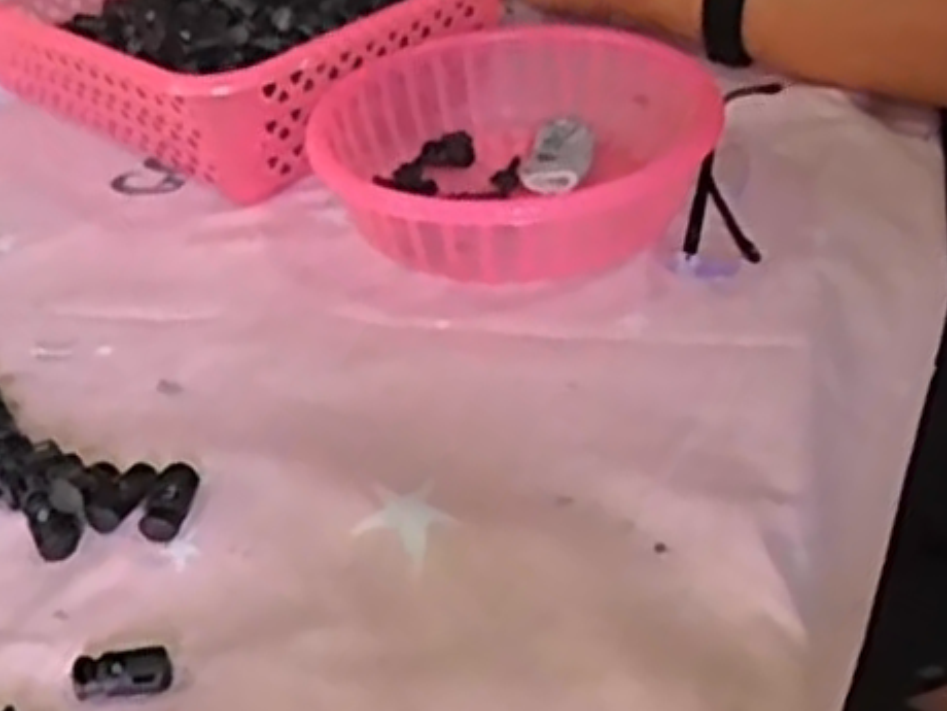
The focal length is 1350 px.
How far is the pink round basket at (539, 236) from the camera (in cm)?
59.7
